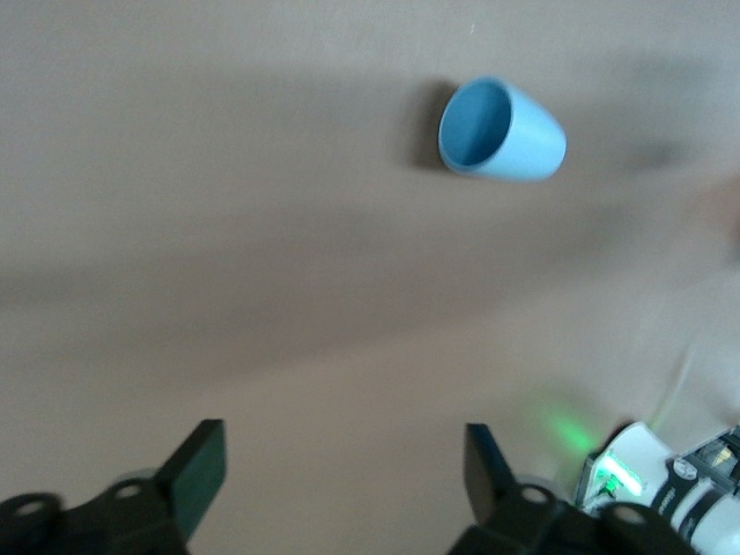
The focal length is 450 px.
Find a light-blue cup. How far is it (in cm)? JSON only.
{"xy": [515, 150], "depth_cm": 34.7}
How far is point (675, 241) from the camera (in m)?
0.676
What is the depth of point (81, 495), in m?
0.365
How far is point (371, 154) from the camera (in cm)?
37.2
